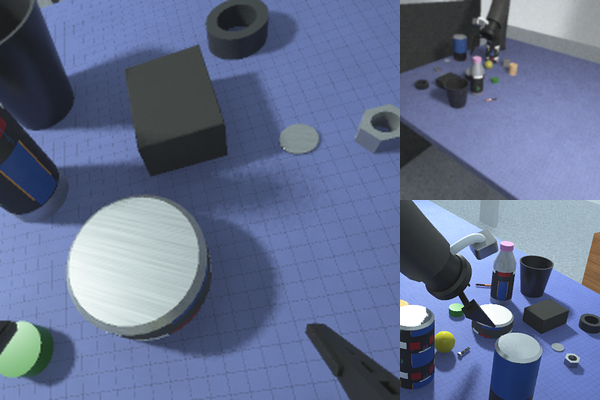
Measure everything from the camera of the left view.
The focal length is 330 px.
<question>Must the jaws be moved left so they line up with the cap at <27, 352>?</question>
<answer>Yep</answer>
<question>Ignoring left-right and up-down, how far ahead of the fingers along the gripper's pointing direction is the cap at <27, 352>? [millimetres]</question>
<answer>63 millimetres</answer>
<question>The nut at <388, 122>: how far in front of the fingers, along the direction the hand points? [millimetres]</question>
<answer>126 millimetres</answer>
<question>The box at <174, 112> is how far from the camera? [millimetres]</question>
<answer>221 millimetres</answer>
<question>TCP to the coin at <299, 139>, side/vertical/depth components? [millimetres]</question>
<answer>Right: 96 millimetres, then up: 59 millimetres, then forward: 137 millimetres</answer>
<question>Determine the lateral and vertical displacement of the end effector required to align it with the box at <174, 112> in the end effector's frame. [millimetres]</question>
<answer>Right: 9 millimetres, then up: 76 millimetres</answer>
